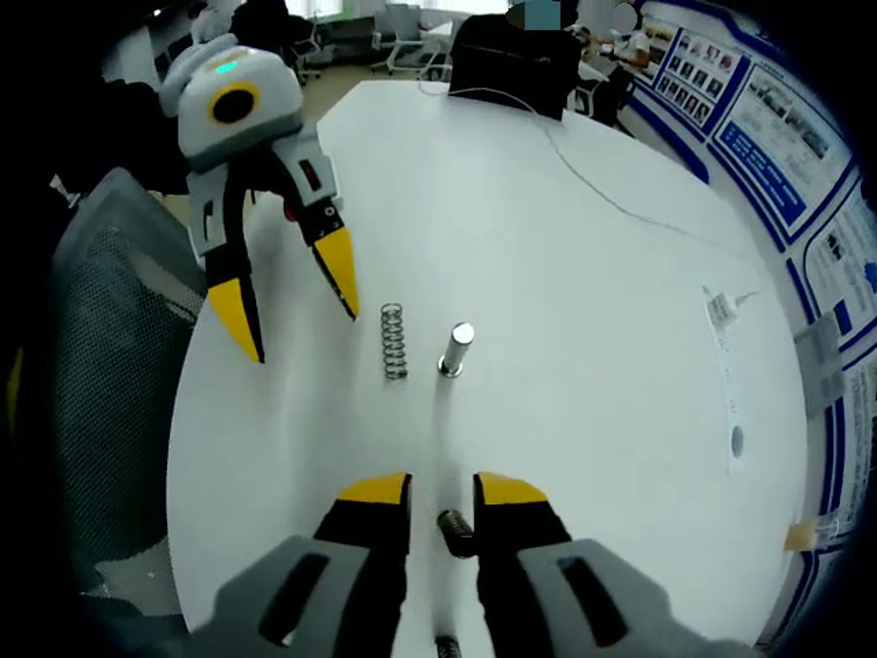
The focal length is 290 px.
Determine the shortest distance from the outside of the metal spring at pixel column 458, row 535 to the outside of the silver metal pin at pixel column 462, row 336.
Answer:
Around 88 millimeters.
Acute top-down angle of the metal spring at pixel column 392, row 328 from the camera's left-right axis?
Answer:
Around 84°.
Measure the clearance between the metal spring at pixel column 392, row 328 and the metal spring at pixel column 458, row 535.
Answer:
Around 92 millimeters.
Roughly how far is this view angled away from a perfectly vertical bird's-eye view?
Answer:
Around 25°.
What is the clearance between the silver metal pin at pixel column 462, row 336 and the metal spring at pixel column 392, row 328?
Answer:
Around 22 millimeters.
